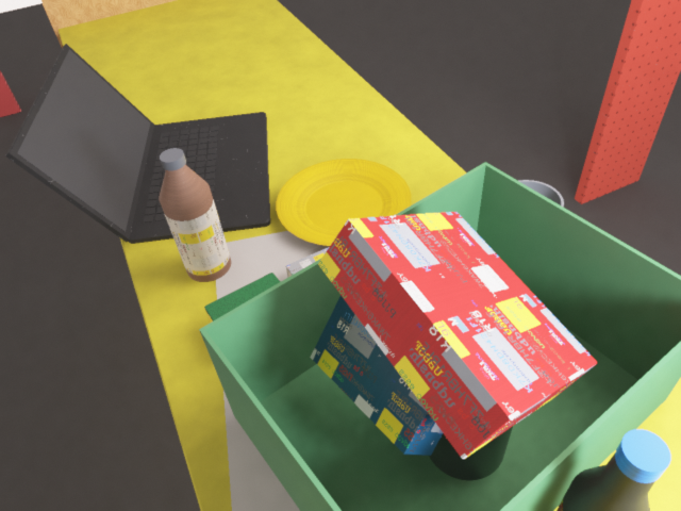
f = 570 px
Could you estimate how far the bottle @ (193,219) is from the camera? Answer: Approximately 74.5cm.
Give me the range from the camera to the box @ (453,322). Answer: Approximately 44.9cm.
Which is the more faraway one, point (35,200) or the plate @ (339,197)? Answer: Point (35,200).
